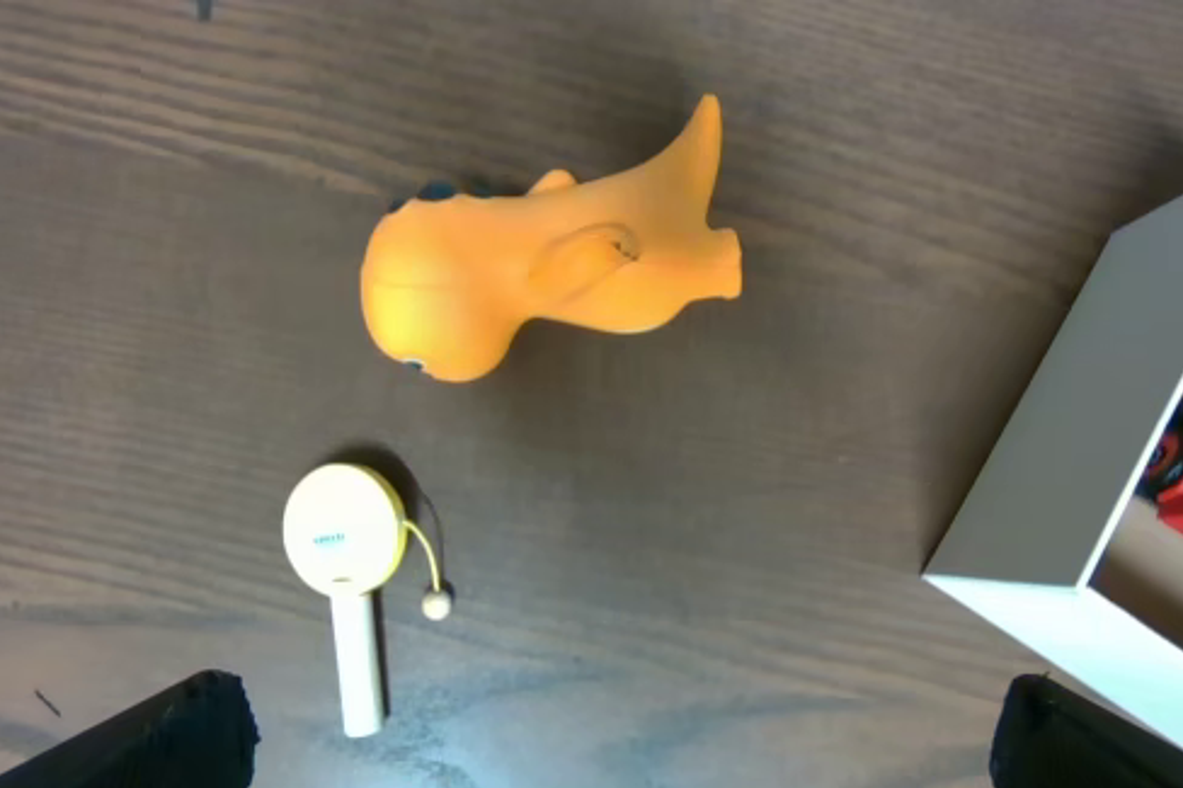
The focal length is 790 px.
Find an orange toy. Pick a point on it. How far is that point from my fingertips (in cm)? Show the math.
Where the fingertips would meet: pixel (604, 716), depth ≈ 9.5 cm
Orange toy: pixel (597, 253), depth ≈ 25.9 cm
Ahead = object depth - fingertip depth = 25.9 - 9.5 = 16.4 cm
Right of the fingertips ≈ -0.4 cm
Down from the fingertips ≈ -9.4 cm
Straight-line distance = √(ahead² + right² + down²) = √(16.4² + (-0.4)² + (-9.4)²) = 18.9 cm
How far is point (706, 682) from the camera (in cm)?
31.9
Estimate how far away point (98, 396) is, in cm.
31.3
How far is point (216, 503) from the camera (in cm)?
31.2
